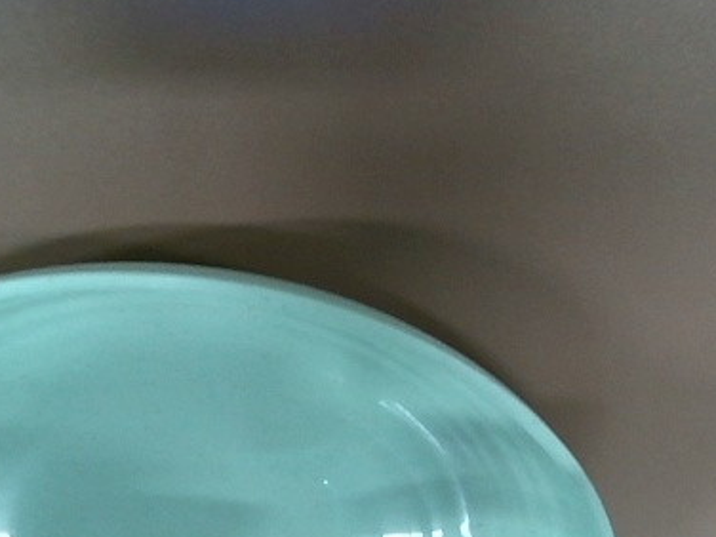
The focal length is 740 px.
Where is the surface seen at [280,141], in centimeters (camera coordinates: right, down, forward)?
(-1.4, -2.2, 13.2)

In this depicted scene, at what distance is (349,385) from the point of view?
14.9 centimetres

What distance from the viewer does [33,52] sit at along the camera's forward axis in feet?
0.403

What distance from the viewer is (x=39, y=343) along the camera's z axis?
0.463ft

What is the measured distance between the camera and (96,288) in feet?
0.401

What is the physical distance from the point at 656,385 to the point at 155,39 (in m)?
0.124

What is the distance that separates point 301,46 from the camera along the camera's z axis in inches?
4.89

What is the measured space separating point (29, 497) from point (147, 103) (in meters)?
0.097

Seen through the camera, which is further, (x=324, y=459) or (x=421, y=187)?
(x=324, y=459)

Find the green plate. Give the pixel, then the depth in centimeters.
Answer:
(18, 438), 15.5 centimeters

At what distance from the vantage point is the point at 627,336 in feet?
0.511

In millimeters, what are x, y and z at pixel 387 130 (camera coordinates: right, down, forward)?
(5, -24, 132)

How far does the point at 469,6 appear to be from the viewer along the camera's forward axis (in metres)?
0.122

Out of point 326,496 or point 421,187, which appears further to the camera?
point 326,496

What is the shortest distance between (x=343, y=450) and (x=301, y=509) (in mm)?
21

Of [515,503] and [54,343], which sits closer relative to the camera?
[54,343]

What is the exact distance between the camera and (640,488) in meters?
0.179
